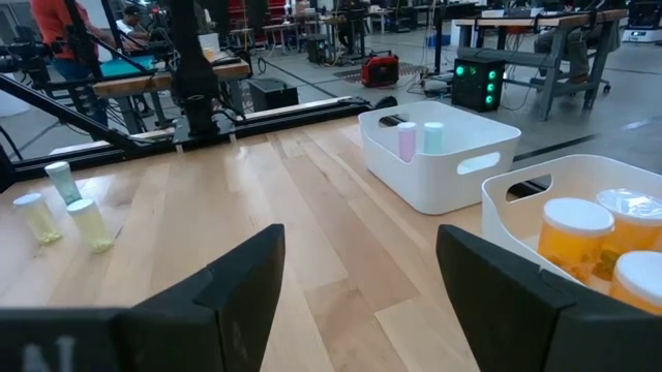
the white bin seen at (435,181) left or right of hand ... right
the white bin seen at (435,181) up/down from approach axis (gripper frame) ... 6.9 cm down
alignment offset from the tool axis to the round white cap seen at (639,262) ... 19.1 cm to the right; 6.7 cm down
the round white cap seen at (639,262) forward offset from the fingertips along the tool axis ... 9.0 cm
